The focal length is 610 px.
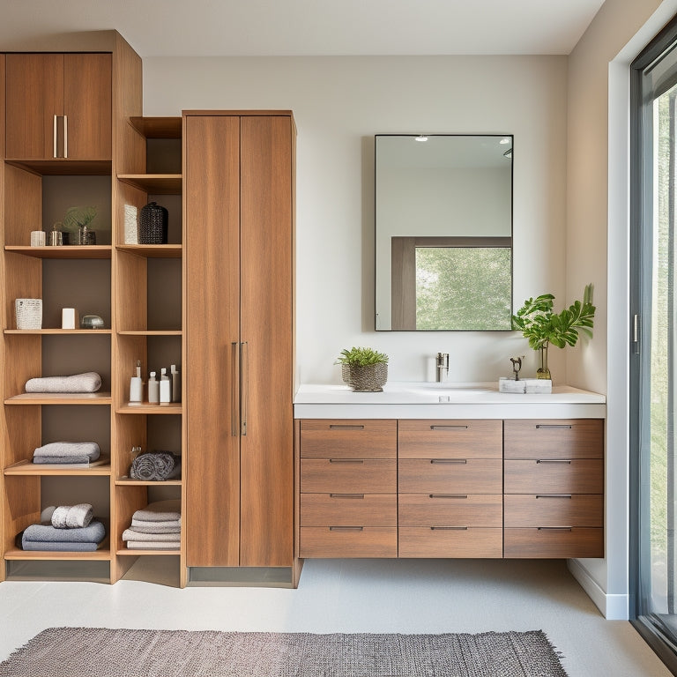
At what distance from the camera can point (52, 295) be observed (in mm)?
3393

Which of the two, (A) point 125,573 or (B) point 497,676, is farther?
(A) point 125,573

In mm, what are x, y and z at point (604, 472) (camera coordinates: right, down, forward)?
(1206, 606, 2789)

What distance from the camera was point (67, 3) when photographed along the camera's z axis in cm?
283

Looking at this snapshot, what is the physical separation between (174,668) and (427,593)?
4.00 ft

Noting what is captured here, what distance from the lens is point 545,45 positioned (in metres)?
3.22

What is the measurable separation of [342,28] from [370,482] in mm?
2223

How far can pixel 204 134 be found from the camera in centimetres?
292

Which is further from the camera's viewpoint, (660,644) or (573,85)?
(573,85)

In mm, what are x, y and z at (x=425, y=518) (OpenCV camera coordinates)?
(403, 836, 2850)

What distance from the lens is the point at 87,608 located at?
8.99 feet

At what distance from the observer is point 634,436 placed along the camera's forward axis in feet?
8.83

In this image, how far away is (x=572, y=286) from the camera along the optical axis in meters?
3.25

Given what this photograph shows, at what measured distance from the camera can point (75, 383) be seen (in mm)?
3111

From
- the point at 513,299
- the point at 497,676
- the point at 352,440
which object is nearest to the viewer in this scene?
the point at 497,676

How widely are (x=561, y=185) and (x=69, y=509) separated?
122 inches

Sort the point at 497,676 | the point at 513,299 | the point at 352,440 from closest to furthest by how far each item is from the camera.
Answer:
the point at 497,676 → the point at 352,440 → the point at 513,299

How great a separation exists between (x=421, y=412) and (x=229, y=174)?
1.44 meters

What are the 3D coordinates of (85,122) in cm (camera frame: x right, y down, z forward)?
(-125, -107, 304)

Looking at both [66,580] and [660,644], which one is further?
[66,580]

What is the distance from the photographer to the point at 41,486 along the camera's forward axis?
3.39m

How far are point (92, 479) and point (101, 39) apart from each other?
2316 millimetres

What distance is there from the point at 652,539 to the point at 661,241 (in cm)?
122
